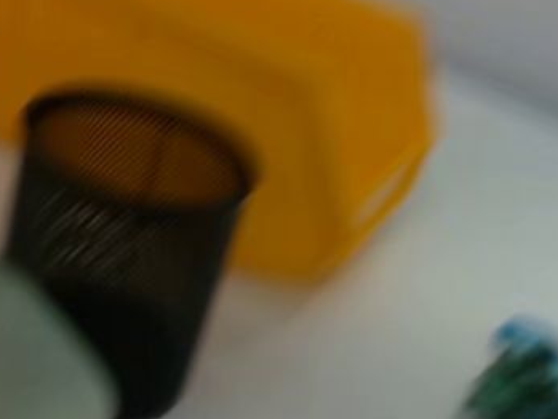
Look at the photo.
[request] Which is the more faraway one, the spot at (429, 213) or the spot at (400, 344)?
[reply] Looks like the spot at (429, 213).
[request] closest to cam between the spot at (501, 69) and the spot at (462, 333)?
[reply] the spot at (462, 333)
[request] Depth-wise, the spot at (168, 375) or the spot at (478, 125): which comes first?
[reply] The spot at (168, 375) is closer.
